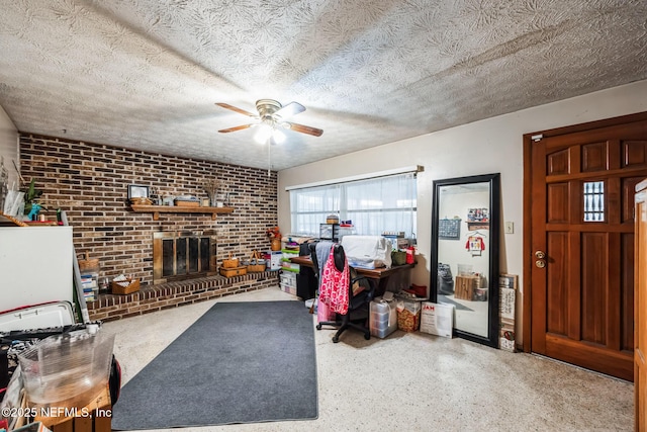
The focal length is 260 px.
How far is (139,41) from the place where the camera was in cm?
154

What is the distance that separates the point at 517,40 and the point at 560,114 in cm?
128

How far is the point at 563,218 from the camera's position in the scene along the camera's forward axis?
7.64ft

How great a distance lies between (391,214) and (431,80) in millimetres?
1991

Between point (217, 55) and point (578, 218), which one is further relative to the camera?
point (578, 218)

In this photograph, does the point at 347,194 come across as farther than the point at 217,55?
Yes

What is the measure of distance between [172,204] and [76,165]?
122 centimetres

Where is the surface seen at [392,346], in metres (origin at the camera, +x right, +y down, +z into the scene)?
(0.69, 1.30, 2.65)

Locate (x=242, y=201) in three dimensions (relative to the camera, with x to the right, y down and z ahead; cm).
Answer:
(-156, -27, 507)

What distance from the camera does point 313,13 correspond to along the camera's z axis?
1322mm

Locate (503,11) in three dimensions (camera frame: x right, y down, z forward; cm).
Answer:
(90, -102, 133)

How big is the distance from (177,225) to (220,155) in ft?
4.40

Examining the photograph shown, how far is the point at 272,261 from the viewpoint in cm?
496

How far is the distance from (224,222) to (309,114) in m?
2.98

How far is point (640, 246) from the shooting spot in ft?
4.33

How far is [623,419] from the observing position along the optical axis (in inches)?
65.8

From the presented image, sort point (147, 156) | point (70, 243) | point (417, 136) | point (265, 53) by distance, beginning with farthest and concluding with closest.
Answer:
point (147, 156) > point (417, 136) > point (70, 243) > point (265, 53)

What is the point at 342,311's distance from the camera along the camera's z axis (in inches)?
107

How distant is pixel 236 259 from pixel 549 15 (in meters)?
4.65

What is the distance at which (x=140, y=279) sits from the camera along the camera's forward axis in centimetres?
396

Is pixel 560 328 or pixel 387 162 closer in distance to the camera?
pixel 560 328

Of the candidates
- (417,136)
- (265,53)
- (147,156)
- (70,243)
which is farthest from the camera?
(147,156)

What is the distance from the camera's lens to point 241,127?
2.32 meters
